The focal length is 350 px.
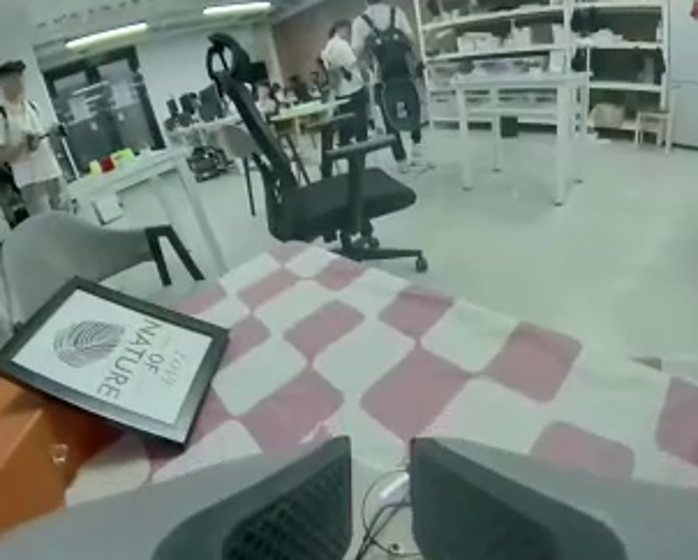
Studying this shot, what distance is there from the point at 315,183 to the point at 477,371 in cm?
140.2

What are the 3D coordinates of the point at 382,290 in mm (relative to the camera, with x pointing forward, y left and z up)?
(422, -41, -13)

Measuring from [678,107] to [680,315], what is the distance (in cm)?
293.9

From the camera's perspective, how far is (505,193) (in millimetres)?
2269

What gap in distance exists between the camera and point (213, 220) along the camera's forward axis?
10.024 ft

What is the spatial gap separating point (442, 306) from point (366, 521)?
231mm

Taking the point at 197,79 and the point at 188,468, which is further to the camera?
the point at 197,79

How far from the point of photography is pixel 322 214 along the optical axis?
125.0 centimetres

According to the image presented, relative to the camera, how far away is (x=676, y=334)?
0.969m

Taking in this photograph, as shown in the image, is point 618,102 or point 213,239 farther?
point 618,102

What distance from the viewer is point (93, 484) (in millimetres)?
258

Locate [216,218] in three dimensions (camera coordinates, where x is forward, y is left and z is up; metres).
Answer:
(3.106, 1.231, 0.560)

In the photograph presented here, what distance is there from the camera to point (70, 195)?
1.338m

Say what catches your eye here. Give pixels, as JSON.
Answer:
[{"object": "glasses", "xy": [375, 556]}]

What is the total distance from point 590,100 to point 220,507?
449.8 cm

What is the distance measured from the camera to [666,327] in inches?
39.75

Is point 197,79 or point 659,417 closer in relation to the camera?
point 659,417

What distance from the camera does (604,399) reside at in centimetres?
22.5
